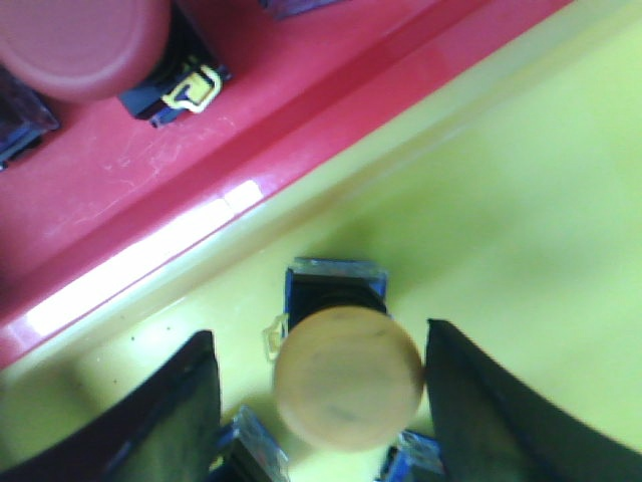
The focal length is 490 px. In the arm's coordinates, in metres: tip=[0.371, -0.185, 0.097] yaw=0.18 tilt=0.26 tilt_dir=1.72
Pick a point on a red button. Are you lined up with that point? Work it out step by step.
Red button: at (81, 40)
Where the gripper would land: (330, 356)
Offset right in the image: about -0.051 m
Offset up in the image: about 0.073 m
Image right, in the arm's axes = (cos(yaw), sin(yaw)) = (cos(0.18), sin(0.18)) = (0.984, 0.179)
Image up, in the arm's axes = (-sin(yaw), cos(yaw)) = (-0.179, 0.984)
Move = offset right * image right + offset up * image up = -0.051 * (0.984, 0.179) + 0.073 * (-0.179, 0.984) = (-0.063, 0.063) m
New position = tip + move = (0.371, -0.185) + (-0.063, 0.063) = (0.308, -0.122) m
Distance to move = sqrt((-0.063)^2 + 0.063^2) = 0.089 m
Lined up (within 0.02 m)? 0.089 >= 0.02, so no
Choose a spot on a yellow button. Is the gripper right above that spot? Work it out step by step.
Yellow button: at (348, 378)
Where the gripper would land: (330, 356)
Offset right in the image: about 0.004 m
Offset up in the image: about -0.006 m
Image right, in the arm's axes = (cos(yaw), sin(yaw)) = (cos(0.18), sin(0.18)) = (0.984, 0.179)
Image up, in the arm's axes = (-sin(yaw), cos(yaw)) = (-0.179, 0.984)
Move = offset right * image right + offset up * image up = 0.004 * (0.984, 0.179) + (-0.006) * (-0.179, 0.984) = (0.005, -0.005) m
New position = tip + move = (0.371, -0.185) + (0.005, -0.005) = (0.376, -0.190) m
Distance to move = sqrt(0.005^2 + (-0.005)^2) = 0.007 m
Lined up (within 0.02 m)? 0.007 < 0.02, so yes
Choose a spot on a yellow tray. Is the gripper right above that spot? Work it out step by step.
Yellow tray: at (522, 200)
Where the gripper would land: (330, 356)
Offset right in the image: about 0.077 m
Offset up in the image: about 0.034 m
Image right, in the arm's axes = (cos(yaw), sin(yaw)) = (cos(0.18), sin(0.18)) = (0.984, 0.179)
Image up, in the arm's axes = (-sin(yaw), cos(yaw)) = (-0.179, 0.984)
Move = offset right * image right + offset up * image up = 0.077 * (0.984, 0.179) + 0.034 * (-0.179, 0.984) = (0.070, 0.047) m
New position = tip + move = (0.371, -0.185) + (0.070, 0.047) = (0.441, -0.138) m
Distance to move = sqrt(0.070^2 + 0.047^2) = 0.084 m
Lined up (within 0.02 m)? 0.084 >= 0.02, so no
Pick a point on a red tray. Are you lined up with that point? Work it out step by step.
Red tray: at (201, 180)
Where the gripper would land: (330, 356)
Offset right in the image: about -0.042 m
Offset up in the image: about 0.044 m
Image right, in the arm's axes = (cos(yaw), sin(yaw)) = (cos(0.18), sin(0.18)) = (0.984, 0.179)
Image up, in the arm's axes = (-sin(yaw), cos(yaw)) = (-0.179, 0.984)
Move = offset right * image right + offset up * image up = -0.042 * (0.984, 0.179) + 0.044 * (-0.179, 0.984) = (-0.049, 0.036) m
New position = tip + move = (0.371, -0.185) + (-0.049, 0.036) = (0.322, -0.149) m
Distance to move = sqrt((-0.049)^2 + 0.036^2) = 0.061 m
Lined up (within 0.02 m)? 0.061 >= 0.02, so no
